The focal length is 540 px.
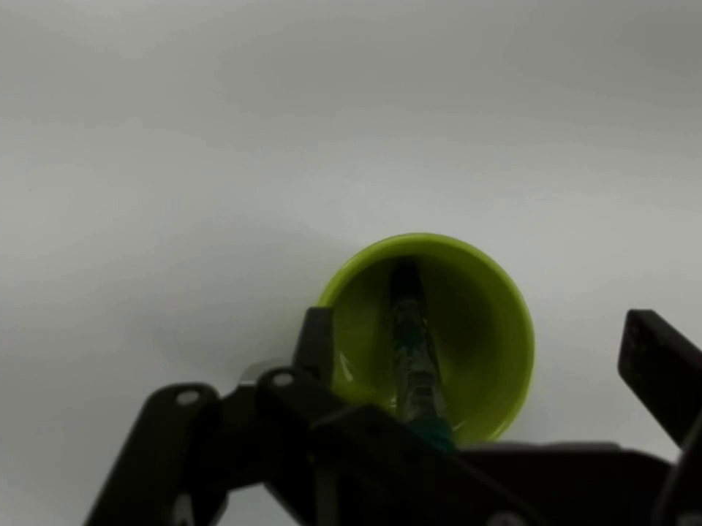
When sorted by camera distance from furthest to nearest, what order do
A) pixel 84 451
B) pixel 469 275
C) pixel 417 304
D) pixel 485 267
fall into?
1. pixel 84 451
2. pixel 417 304
3. pixel 469 275
4. pixel 485 267

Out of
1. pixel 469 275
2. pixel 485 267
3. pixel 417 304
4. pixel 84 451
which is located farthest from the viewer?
pixel 84 451

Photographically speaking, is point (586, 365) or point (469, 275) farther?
point (586, 365)

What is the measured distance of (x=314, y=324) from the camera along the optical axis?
0.144 metres

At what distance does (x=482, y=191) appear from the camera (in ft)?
0.981

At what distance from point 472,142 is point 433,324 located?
106 mm

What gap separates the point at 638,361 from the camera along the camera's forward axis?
14.6cm

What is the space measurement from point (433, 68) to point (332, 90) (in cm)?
6.0

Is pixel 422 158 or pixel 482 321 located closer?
pixel 482 321

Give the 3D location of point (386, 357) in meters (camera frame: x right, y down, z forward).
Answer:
(0.018, 0.049, 0.274)

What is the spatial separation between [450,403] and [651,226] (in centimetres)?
17.0

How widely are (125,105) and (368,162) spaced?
131 mm

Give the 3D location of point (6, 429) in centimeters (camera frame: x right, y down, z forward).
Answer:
(-16.7, 8.1, 27.0)

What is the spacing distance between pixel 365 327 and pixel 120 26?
8.12 inches

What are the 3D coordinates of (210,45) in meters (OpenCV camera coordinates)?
(-0.075, -0.118, 0.296)

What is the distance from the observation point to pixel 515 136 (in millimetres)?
303

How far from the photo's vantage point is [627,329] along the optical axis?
0.153 metres

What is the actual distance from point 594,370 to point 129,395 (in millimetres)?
248

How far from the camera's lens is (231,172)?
290 millimetres

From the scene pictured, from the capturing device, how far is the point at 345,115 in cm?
29.7

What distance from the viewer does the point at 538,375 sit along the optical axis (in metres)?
0.292

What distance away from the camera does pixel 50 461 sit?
0.270 metres

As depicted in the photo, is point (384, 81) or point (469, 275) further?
point (384, 81)
